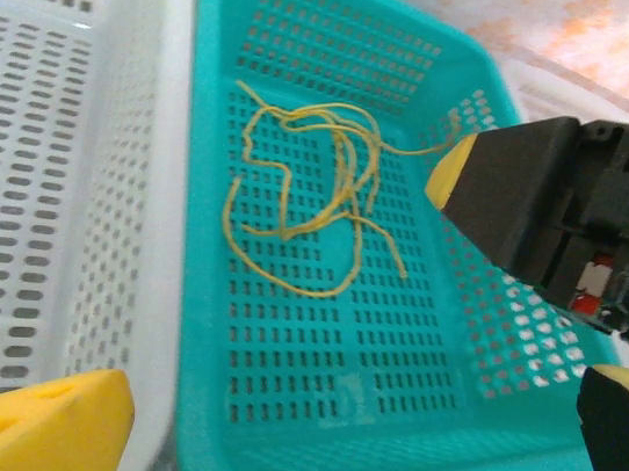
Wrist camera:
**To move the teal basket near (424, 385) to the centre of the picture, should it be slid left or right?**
left

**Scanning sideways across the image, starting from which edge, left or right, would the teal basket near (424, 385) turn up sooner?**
right

